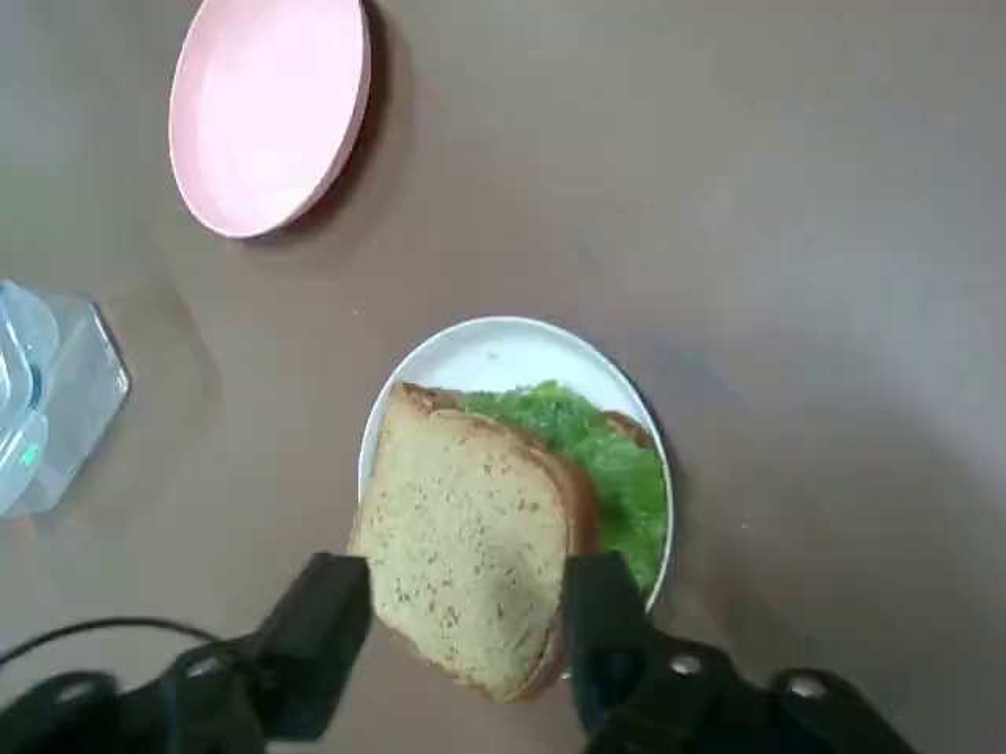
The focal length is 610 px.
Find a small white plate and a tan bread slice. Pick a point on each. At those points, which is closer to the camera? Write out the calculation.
Small white plate: pixel (491, 352), depth ≈ 33.1 cm
Tan bread slice: pixel (473, 514), depth ≈ 25.6 cm
Compare the depths: 25.6 < 33.1
Closer to the camera: tan bread slice
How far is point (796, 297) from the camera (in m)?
0.261
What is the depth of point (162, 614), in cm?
49.2
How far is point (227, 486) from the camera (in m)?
0.454
